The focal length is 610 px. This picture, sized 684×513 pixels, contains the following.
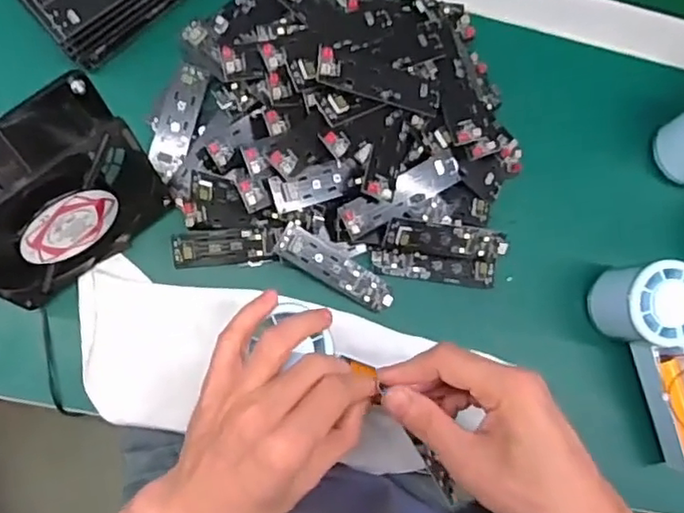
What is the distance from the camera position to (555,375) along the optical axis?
48.0 centimetres

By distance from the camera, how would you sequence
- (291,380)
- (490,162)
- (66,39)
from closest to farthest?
(291,380)
(66,39)
(490,162)

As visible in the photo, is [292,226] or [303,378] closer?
[303,378]

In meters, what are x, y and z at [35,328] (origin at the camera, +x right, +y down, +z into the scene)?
(-0.206, 0.049, 0.403)

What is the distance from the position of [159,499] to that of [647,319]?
1.066 ft

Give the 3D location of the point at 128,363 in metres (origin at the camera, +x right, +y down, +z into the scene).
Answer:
(-0.147, 0.074, 0.410)

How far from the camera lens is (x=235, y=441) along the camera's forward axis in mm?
309

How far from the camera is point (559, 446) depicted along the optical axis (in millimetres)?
314

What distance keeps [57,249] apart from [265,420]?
16.5 centimetres

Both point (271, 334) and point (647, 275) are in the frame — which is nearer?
point (271, 334)

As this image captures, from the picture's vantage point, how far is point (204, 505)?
1.022 feet

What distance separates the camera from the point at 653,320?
15.78 inches

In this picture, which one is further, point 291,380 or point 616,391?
point 616,391

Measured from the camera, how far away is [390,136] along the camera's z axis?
409 millimetres

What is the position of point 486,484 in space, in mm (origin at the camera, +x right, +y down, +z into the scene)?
(77, 123, 317)

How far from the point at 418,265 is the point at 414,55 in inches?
5.64

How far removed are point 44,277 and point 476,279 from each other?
0.291 m

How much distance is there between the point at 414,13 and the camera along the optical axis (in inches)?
17.80

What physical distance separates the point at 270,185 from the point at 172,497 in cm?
19.6

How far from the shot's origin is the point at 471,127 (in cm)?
42.5

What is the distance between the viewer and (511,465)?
0.313 m

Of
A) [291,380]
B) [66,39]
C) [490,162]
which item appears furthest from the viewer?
[490,162]

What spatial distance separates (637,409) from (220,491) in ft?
1.050
